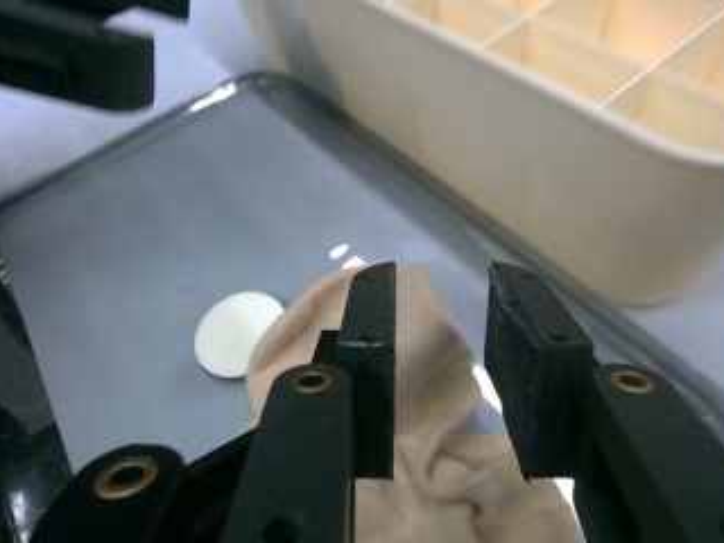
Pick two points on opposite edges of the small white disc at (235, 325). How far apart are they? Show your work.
Real span ~ 3.4 cm
Edges: (207, 372), (256, 293)
Span in pixels = sqrt((256 - 207)**2 + (372 - 293)**2) = 93 px
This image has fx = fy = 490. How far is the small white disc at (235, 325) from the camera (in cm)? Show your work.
Depth = focal length * real span / span in pixels = 490 * 3.4 / 93 = 17.9 cm
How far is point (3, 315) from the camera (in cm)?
20.1
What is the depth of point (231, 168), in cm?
24.1
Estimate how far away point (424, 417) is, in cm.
12.3
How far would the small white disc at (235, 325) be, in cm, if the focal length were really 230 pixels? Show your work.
Depth = focal length * real span / span in pixels = 230 * 3.4 / 93 = 8.4 cm
